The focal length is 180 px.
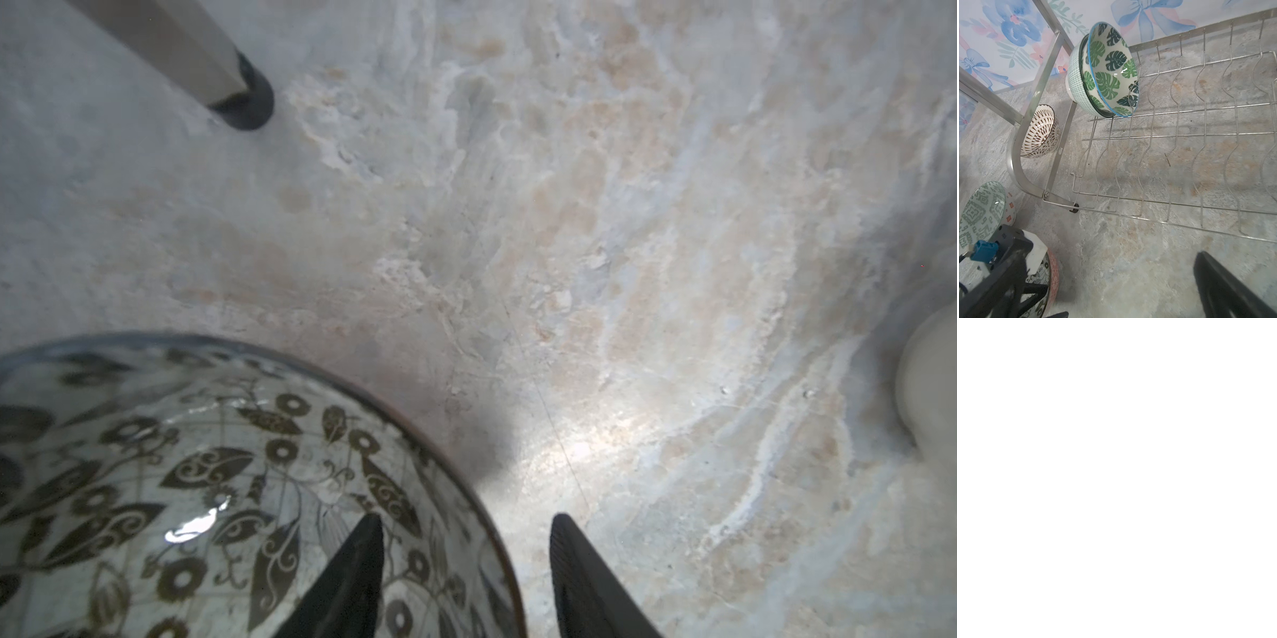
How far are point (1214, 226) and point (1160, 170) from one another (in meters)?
0.100

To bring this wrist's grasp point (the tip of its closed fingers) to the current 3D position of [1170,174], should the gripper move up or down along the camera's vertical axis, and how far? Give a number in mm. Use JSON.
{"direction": "up", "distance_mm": 28}

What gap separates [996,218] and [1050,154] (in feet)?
0.547

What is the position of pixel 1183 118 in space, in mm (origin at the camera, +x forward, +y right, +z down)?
(305, 109, -63)

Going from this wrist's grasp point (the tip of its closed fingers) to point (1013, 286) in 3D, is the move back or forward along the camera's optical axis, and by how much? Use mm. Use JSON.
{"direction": "back", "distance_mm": 24}

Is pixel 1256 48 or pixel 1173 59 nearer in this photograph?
pixel 1256 48

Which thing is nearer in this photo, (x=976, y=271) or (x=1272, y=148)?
(x=1272, y=148)

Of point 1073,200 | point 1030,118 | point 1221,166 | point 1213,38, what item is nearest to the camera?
point 1030,118

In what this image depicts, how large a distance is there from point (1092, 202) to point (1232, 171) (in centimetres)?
21.6

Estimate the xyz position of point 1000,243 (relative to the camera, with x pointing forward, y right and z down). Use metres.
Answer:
(0.175, -0.119, 0.080)

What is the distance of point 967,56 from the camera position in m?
0.533

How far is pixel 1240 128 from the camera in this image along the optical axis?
26.6cm

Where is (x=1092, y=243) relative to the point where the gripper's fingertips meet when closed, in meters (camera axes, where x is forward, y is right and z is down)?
(0.185, -0.035, 0.074)

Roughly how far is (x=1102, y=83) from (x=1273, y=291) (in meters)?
0.330

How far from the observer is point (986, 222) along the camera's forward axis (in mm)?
359

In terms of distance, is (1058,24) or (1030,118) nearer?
(1030,118)

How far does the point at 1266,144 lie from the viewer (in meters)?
0.245

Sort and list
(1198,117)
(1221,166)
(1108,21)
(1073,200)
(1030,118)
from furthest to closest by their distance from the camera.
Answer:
(1108,21) > (1073,200) > (1198,117) > (1221,166) > (1030,118)

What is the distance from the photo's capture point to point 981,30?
1.486 ft

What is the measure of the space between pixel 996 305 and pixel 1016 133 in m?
0.189

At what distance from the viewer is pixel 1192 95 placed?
317 millimetres

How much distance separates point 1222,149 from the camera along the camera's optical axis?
263 millimetres

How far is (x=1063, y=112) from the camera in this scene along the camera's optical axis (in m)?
0.430

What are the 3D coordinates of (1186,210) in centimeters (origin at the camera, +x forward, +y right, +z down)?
(25.0, 9.3, 6.7)

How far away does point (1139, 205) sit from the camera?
10.88 inches

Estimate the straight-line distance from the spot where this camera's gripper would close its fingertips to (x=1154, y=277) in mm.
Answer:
175

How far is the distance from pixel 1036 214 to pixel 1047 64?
0.832ft
